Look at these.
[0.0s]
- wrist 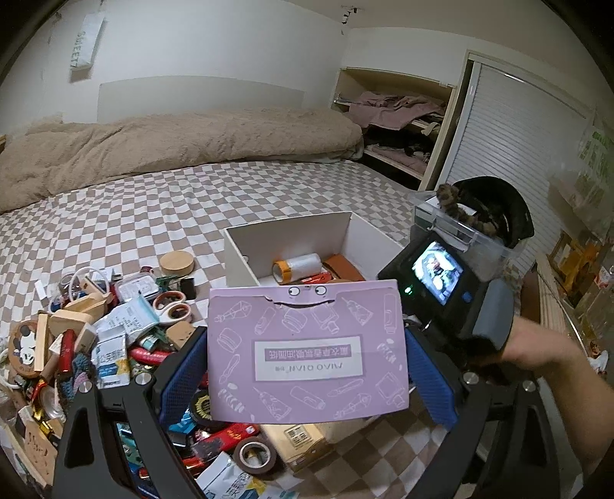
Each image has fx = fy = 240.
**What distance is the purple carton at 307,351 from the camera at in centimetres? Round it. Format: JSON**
{"result_cm": 10}

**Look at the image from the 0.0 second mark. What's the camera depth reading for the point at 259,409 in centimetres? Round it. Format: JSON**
{"result_cm": 9}

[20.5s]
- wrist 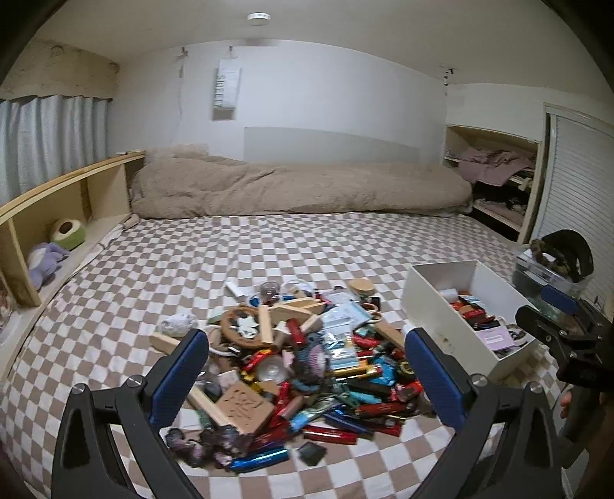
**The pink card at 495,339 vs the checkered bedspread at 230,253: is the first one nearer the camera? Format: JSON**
{"result": true}

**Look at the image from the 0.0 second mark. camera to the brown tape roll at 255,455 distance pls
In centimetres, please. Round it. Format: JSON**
{"result_cm": 19}

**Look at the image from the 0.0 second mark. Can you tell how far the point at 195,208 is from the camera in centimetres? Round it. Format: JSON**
{"result_cm": 58}

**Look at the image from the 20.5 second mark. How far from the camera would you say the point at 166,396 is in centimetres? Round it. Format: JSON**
{"result_cm": 6}

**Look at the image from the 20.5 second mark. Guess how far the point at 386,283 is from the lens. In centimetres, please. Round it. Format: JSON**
{"result_cm": 64}

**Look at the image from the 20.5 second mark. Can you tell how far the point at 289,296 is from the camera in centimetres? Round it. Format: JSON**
{"result_cm": 52}

